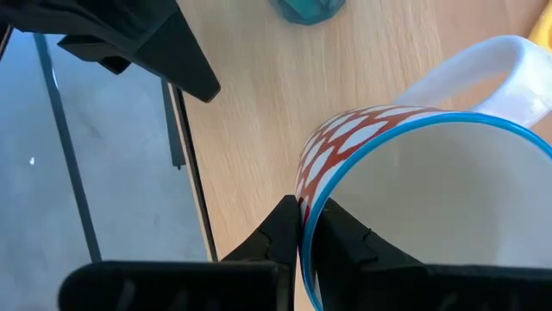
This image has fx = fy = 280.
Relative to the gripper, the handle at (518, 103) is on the right.
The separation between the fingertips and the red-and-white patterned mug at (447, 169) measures 0.065 meters.
